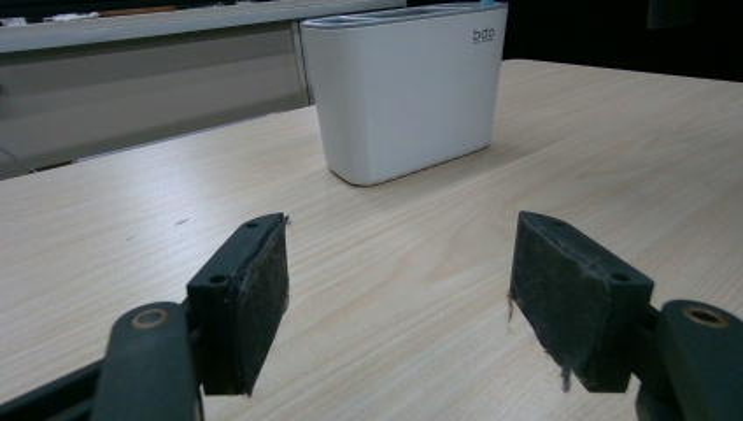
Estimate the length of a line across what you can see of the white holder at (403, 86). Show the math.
Real span ~ 14.1 cm
Edge pixels: (315, 104), (497, 85)
Apparent span = sqrt((497 - 315)**2 + (104 - 85)**2) = 183 px
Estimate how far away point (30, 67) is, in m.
1.081
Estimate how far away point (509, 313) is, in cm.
17.2
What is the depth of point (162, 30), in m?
1.179
